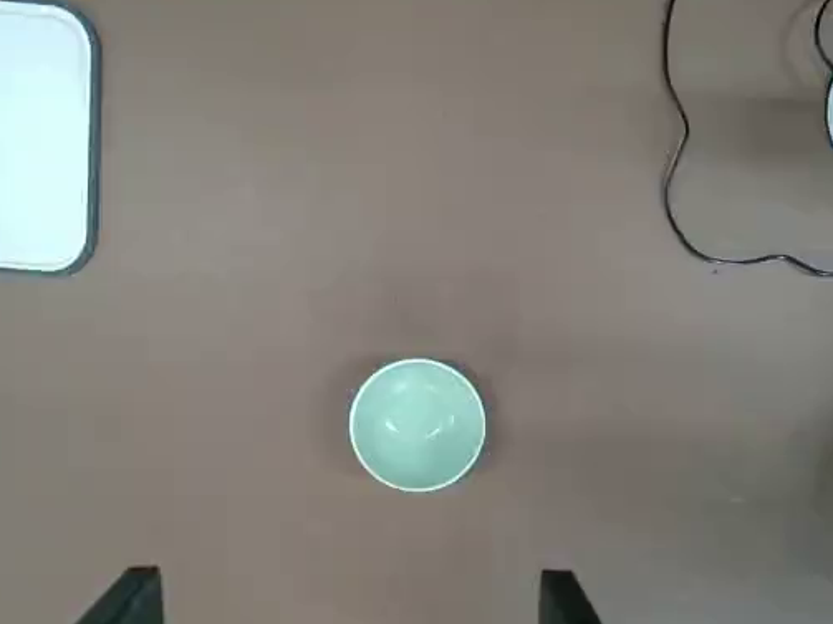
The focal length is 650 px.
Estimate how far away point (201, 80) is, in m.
0.59
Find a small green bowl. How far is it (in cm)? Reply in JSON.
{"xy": [418, 424], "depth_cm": 61.8}
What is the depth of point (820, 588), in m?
0.64
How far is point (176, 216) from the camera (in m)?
0.61
